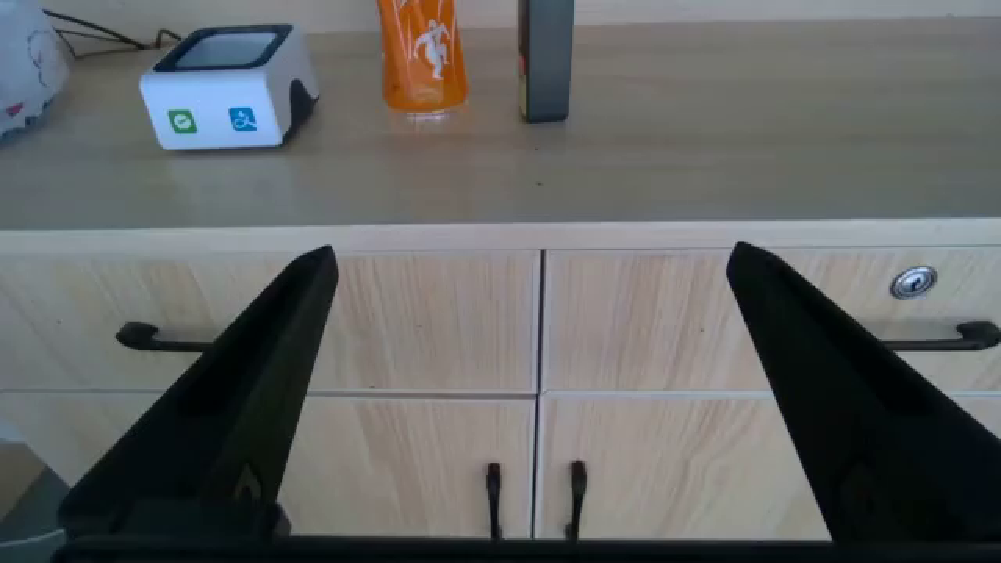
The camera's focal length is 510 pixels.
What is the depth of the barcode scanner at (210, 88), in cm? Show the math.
Real span ≈ 13.2 cm
Edge pixels: (141, 91), (316, 84)
Span in the image = sqrt((316 - 141)^2 + (91 - 84)^2) = 175 px
Distance = focal length * real span / span in the image = 510 * 13.2 / 175 = 38.5 cm
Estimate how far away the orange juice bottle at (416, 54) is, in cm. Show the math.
Real span ≈ 5.8 cm
Edge pixels: (384, 57), (462, 52)
Span in the image = sqrt((462 - 384)^2 + (57 - 52)^2) = 78 px
Distance = focal length * real span / span in the image = 510 * 5.8 / 78 = 37.9 cm
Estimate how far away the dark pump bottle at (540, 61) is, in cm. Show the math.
Real span ≈ 3.9 cm
Edge pixels: (520, 61), (571, 61)
Span in the image = 571 - 520 = 51 px
Distance = focal length * real span / span in the image = 510 * 3.9 / 51 = 39.0 cm
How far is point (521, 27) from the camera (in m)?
0.384
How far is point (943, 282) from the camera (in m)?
0.334
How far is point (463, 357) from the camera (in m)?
0.385
